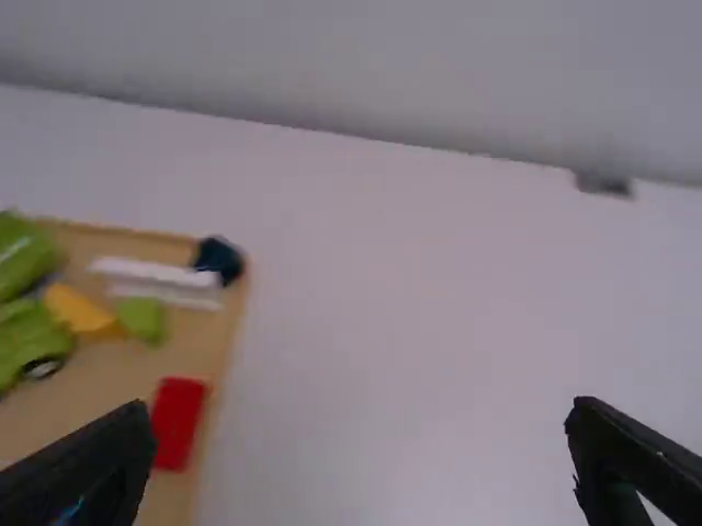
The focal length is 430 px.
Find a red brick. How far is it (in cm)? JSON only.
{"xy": [178, 421], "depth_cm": 31.2}
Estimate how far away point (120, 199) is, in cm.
42.8
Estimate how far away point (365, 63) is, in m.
0.435
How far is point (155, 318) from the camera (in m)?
0.339
